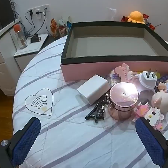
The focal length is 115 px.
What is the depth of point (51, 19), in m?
1.07
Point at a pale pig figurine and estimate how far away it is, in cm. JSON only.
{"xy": [162, 102], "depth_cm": 16.1}
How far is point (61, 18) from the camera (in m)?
1.06
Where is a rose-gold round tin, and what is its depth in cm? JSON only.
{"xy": [122, 101], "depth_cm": 15.7}
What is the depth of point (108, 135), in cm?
16.7
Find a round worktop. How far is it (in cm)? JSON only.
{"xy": [71, 139], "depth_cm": 16.6}
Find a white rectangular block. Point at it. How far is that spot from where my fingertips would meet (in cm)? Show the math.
Where the fingertips would meet: pixel (86, 114), depth ~ 13.1 cm
White rectangular block: pixel (94, 89), depth ~ 19.9 cm
Forward = object depth - fingertip depth = 19.9 - 13.1 = 6.8 cm
Right of the fingertips ~ 1.3 cm
Down from the fingertips ~ -2.7 cm
Straight-line distance = sqrt(forward**2 + right**2 + down**2) = sqrt(6.8**2 + 1.3**2 + (-2.7)**2) = 7.4 cm
